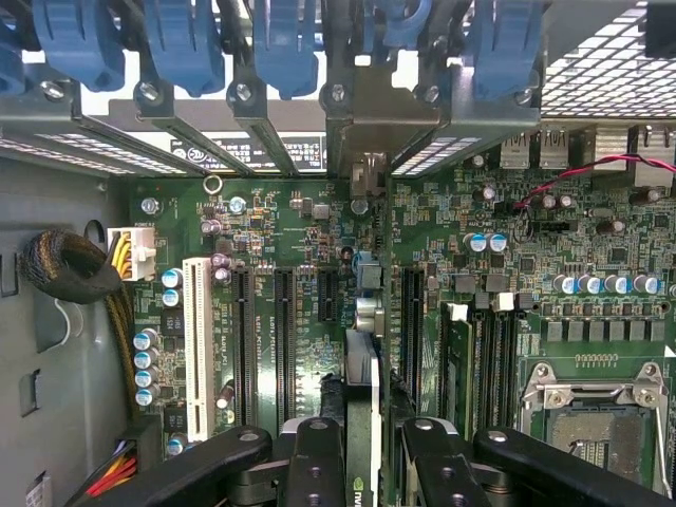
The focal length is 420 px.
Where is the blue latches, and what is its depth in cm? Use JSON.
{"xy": [284, 41], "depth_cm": 7.6}
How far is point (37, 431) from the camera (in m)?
0.147
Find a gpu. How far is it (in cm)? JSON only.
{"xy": [359, 390], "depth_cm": 13.0}
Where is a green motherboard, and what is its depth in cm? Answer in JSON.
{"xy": [296, 210], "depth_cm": 20.0}
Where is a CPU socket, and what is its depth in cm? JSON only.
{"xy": [597, 421], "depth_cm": 20.9}
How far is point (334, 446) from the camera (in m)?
0.094
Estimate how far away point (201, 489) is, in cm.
8.3
